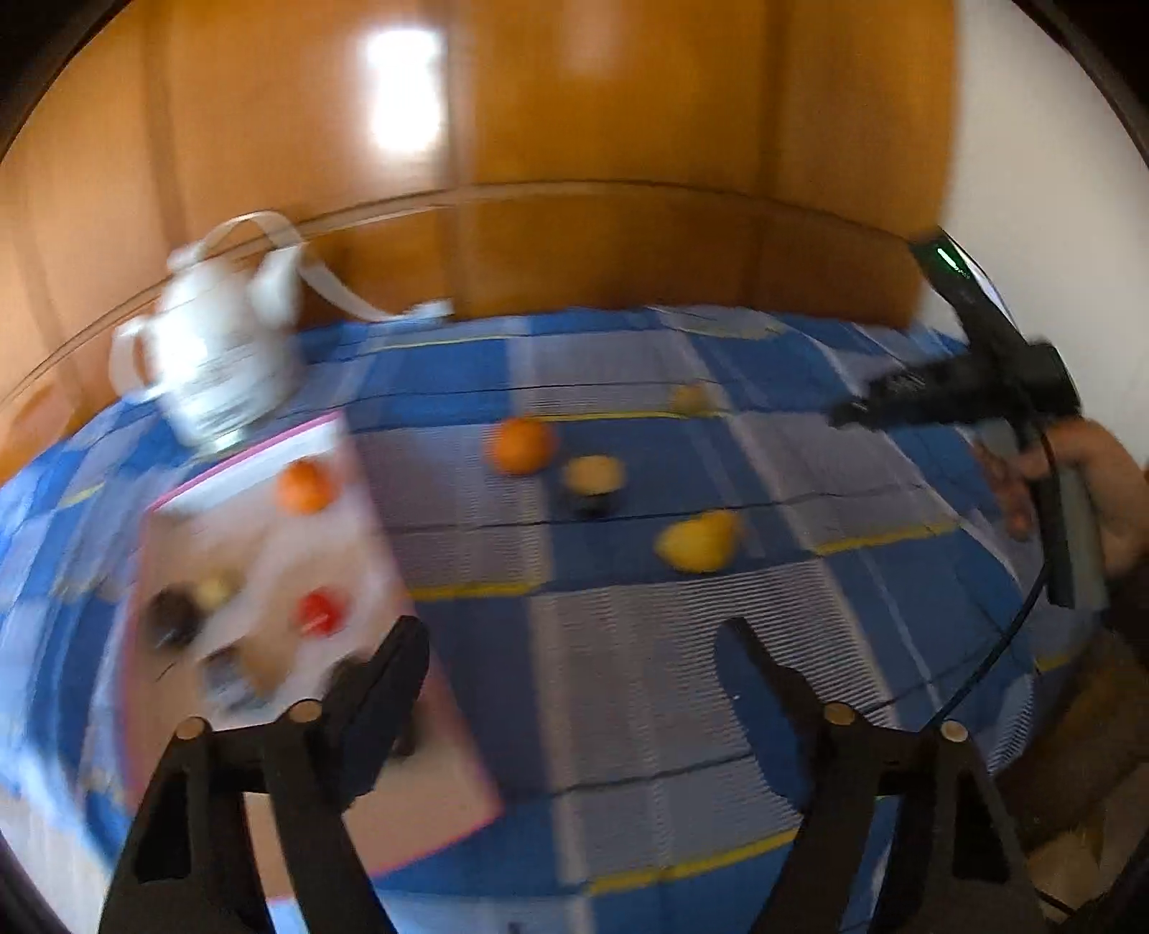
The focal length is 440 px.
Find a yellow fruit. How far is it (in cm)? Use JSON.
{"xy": [700, 537], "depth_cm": 23.6}
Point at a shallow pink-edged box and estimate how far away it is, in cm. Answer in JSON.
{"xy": [237, 468], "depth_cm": 27.2}
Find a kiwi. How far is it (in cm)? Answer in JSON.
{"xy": [690, 399], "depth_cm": 35.0}
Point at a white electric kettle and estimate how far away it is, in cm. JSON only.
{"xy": [215, 359], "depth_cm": 28.0}
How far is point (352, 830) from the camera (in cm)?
13.7
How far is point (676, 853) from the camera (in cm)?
14.0
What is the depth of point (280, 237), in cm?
37.7
